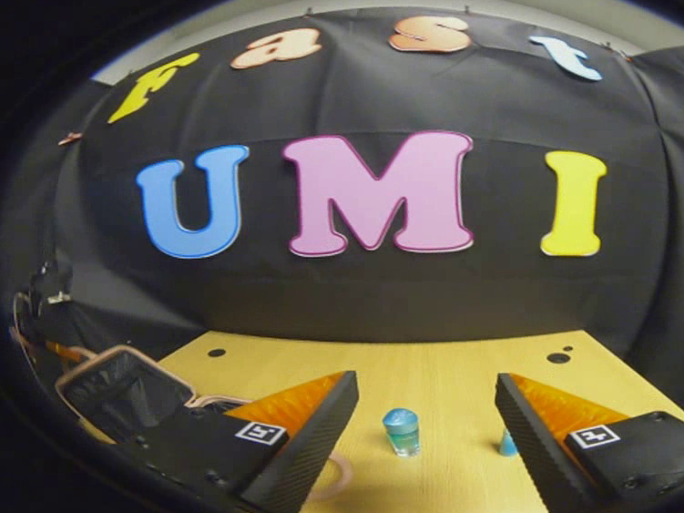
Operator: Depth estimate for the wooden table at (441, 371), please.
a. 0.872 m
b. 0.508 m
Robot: b. 0.508 m
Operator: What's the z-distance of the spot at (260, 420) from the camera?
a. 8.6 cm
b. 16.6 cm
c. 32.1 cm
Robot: a. 8.6 cm
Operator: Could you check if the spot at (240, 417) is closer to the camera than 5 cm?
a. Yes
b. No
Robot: b. No
